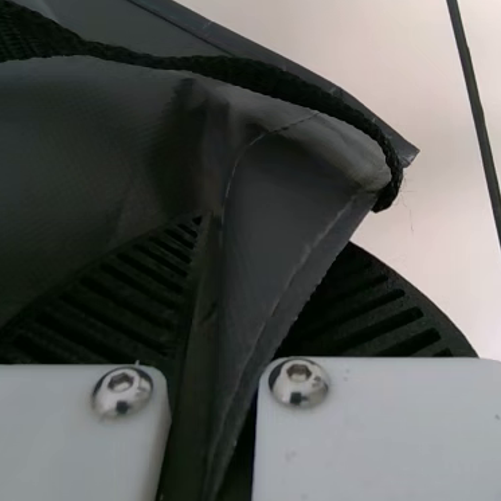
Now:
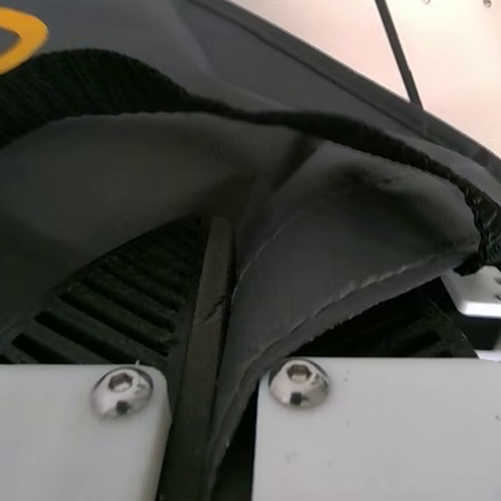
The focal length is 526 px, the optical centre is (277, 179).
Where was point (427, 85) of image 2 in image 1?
[484, 65]
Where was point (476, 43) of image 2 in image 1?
out of view
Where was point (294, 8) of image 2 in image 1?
out of view
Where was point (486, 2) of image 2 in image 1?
out of view
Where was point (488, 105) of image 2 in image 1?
out of view
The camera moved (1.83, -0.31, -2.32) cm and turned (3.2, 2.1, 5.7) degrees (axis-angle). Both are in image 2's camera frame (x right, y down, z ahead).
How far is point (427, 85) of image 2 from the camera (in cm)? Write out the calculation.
In image 1: (484, 65)
Lens distortion: small
With the camera's turn undone = (484, 65) rotated by (-3.2, -2.1, -5.7) degrees = (449, 78)
Parallax in x = 449 − 427 = 22 px
Pixels from centre = 449 − 277 = 172 px
Depth = (focal length × move right − pixels from centre × move ahead) / parallax = (526 × 1.83 − 172 × (-2.32)) / 22 = (962.58 − (-399.04)) / 22 = 1361.62 / 22 = 61.9 cm
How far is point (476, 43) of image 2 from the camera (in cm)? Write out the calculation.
In image 1: out of view, so can't triangulate
Depth by eye ≈ 68.7 cm
